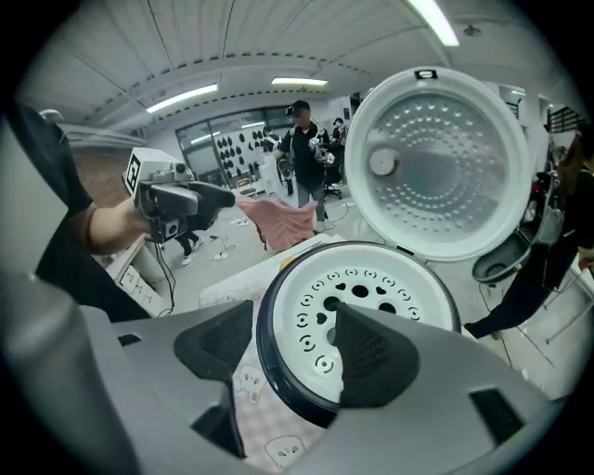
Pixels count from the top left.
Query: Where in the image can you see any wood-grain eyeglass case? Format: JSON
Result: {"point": null}
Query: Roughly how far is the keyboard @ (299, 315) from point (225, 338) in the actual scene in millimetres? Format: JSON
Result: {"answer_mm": null}
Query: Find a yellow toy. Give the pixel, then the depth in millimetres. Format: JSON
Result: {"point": null, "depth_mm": null}
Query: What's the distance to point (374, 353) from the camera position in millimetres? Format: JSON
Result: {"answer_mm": 52}
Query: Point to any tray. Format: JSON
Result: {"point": [363, 284]}
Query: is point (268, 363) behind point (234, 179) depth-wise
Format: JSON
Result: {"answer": false}
